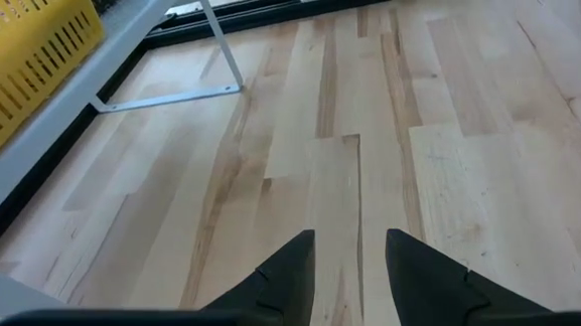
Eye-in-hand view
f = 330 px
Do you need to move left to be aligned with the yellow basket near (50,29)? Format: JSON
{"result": true}

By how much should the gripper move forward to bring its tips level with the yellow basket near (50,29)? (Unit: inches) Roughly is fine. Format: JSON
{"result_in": 4}

